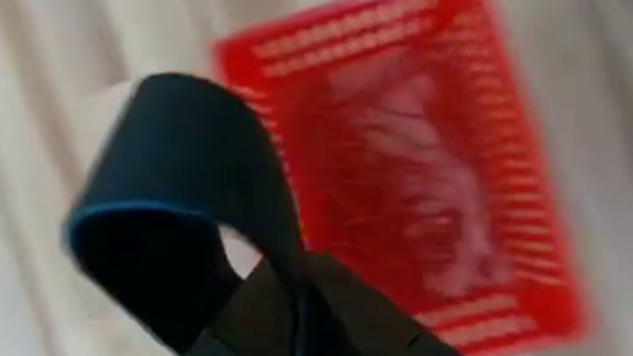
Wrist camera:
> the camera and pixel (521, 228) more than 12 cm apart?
yes
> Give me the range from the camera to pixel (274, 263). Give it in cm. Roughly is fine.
9 cm
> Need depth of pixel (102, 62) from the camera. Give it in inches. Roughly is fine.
12 in
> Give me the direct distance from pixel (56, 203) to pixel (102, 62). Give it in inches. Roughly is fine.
3 in
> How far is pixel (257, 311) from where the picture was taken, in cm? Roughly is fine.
8 cm
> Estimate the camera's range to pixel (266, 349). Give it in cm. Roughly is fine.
7 cm
